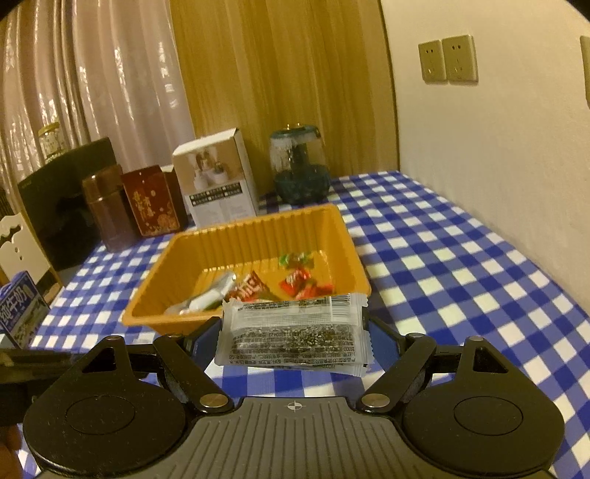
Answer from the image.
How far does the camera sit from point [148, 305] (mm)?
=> 311 mm.
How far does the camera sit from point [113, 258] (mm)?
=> 548 mm.
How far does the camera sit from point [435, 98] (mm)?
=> 447 mm.
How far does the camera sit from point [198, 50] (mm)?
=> 479 mm.
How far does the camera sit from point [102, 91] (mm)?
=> 1085 mm.
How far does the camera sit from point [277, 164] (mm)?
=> 554 mm.
